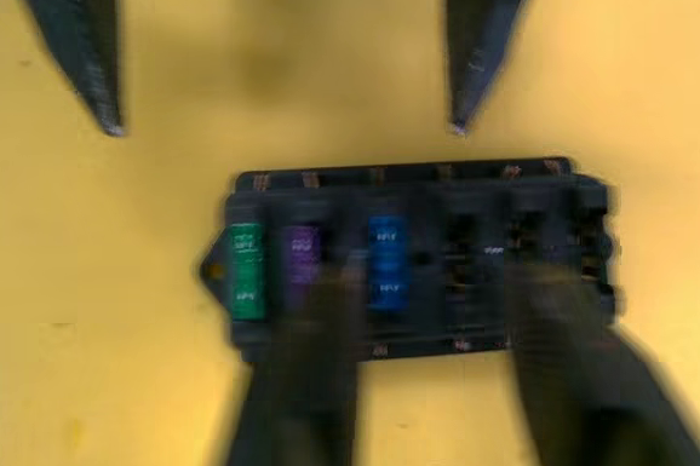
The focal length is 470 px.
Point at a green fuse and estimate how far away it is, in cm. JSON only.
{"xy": [246, 235], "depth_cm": 10.8}
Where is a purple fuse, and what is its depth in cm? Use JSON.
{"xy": [303, 239], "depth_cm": 10.9}
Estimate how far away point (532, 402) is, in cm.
7.7
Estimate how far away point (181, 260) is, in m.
0.125
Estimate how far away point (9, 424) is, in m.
0.116
